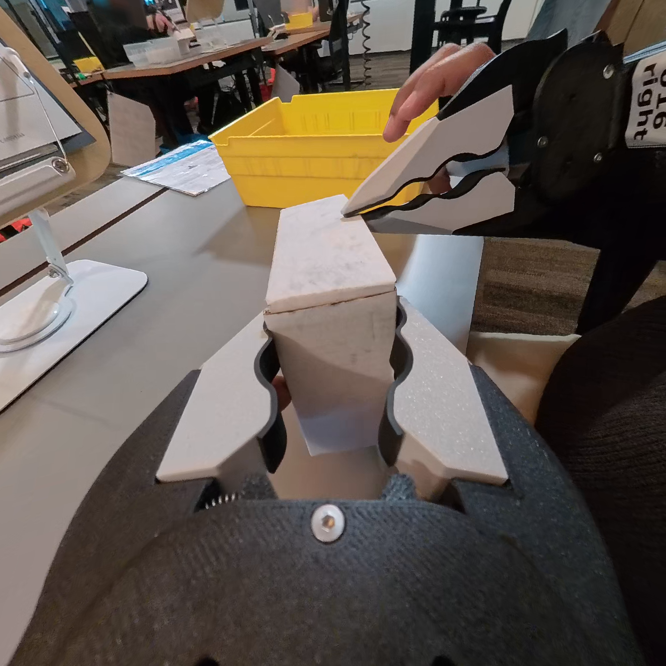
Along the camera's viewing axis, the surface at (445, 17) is 1.651 m out.
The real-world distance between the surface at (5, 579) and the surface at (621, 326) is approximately 0.483 m.
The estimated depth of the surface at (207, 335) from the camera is 0.290 m.
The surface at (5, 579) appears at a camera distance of 0.175 m.
